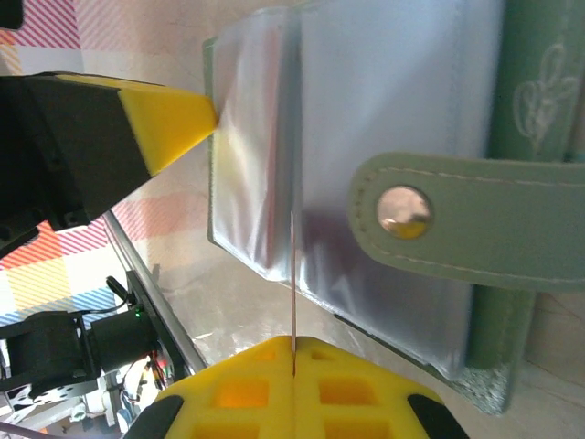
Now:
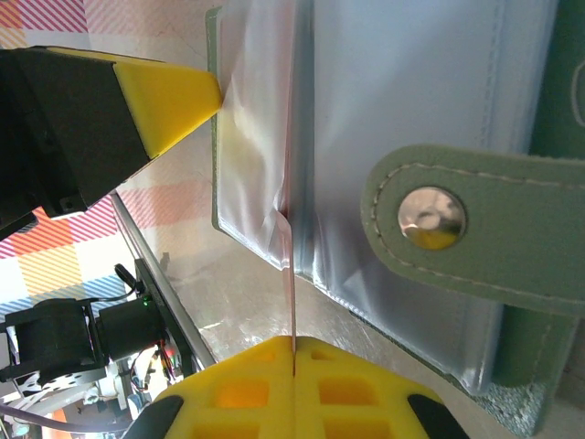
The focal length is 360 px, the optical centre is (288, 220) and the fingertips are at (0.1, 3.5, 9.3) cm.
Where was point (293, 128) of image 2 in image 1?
[279, 147]
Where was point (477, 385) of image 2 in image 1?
[453, 372]
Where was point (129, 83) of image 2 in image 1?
[132, 108]
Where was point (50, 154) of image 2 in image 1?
[57, 172]
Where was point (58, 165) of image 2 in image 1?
[60, 182]
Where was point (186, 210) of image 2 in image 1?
[179, 222]
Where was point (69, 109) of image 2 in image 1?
[77, 131]
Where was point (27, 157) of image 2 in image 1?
[32, 174]
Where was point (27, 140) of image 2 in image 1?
[32, 158]
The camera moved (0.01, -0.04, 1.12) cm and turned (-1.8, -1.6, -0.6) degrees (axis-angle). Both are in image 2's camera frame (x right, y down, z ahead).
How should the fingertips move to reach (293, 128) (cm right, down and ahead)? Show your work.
In image 1: (279, 147)
Lens distortion: small
With the camera's turn undone = (279, 147) rotated by (1.8, 1.6, 0.6) degrees = (290, 135)
Disparity in y = 135 - 128 = 7 px, too small to triangulate
Estimated depth ≈ 11.3 cm
Right of the camera = (x - centre x) * depth / focal length = (293 - 288) * 11.3 / 360 = 0.2 cm
Down from the camera = (y - centre y) * depth / focal length = (128 - 220) * 11.3 / 360 = -2.9 cm
From the fingertips = (right, down, depth) - fingertips = (0.2, -2.9, 11.3) - (0.1, 3.5, 9.3) = (0.1, -6.4, 2.0) cm
If I closed now, would that point be between the fingertips? no
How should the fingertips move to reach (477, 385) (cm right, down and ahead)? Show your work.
In image 1: (453, 372)
Lens distortion: small
With the camera's turn undone = (453, 372) rotated by (1.8, 1.6, 0.6) degrees = (462, 363)
Disparity in y = 363 - 385 = -22 px
Pixels from centre = 363 - 220 = 143 px
Depth = (focal length * move down - pixels from centre * move ahead) / disparity = (360 * (-0.04) - 143 * 1.12) / (-22) = (-14.4 - 160.16) / (-22) = -174.56 / (-22) = 7.9 cm
Right of the camera = (x - centre x) * depth / focal length = (477 - 288) * 7.9 / 360 = 4.1 cm
Down from the camera = (y - centre y) * depth / focal length = (385 - 220) * 7.9 / 360 = 3.6 cm
From the fingertips = (right, down, depth) - fingertips = (4.1, 3.6, 7.9) - (0.1, 3.5, 9.3) = (4.0, 0.1, -1.4) cm
If I closed now, would that point be between the fingertips? maybe
